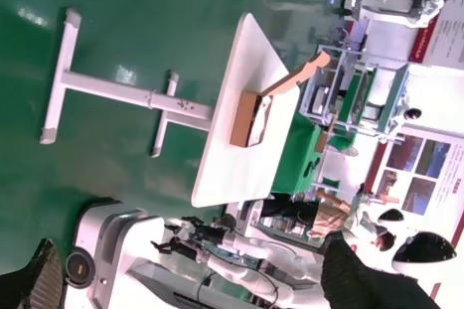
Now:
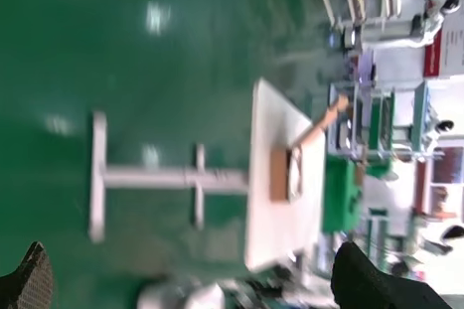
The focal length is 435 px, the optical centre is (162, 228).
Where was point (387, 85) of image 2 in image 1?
[373, 60]
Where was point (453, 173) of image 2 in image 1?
[407, 161]
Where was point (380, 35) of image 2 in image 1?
[380, 5]
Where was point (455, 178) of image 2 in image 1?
[407, 166]
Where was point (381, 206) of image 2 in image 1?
[334, 177]
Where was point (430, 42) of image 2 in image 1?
[424, 26]
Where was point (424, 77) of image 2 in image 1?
[409, 60]
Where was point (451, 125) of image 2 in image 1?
[418, 114]
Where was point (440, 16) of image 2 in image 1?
[441, 1]
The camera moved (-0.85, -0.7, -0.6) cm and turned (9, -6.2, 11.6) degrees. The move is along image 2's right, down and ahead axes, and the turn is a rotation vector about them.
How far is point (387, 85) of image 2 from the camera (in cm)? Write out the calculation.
Same point in image 1: (373, 60)
Lens distortion: small
Corrected for the turn = (373, 60) rotated by (-9, 6.2, -11.6) degrees = (388, 85)
Disparity in x = 388 - 387 = 1 px, too small to triangulate
Depth ≈ 413.4 cm
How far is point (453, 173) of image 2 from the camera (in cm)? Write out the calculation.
Same point in image 1: (407, 161)
Lens distortion: small
Corrected for the turn = (407, 161) rotated by (-9, 6.2, -11.6) degrees = (454, 172)
Disparity in x = 454 - 453 = 1 px, too small to triangulate
Depth ≈ 408.4 cm
